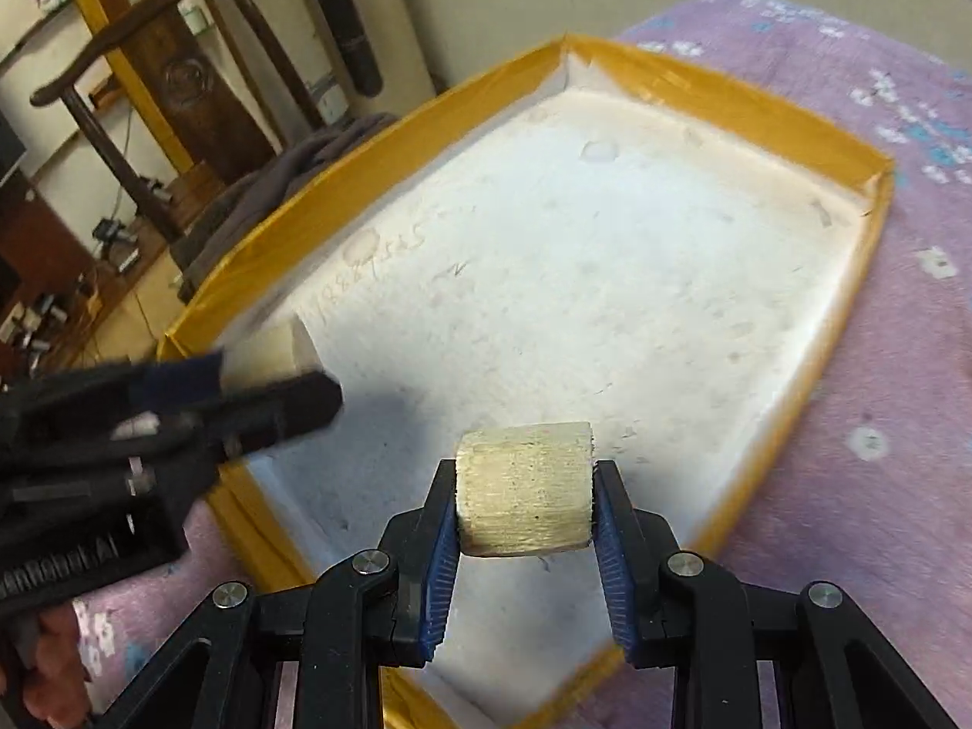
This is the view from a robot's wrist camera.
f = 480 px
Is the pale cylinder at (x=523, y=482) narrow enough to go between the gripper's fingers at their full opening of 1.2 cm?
nope
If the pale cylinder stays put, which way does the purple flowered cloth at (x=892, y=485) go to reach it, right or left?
left
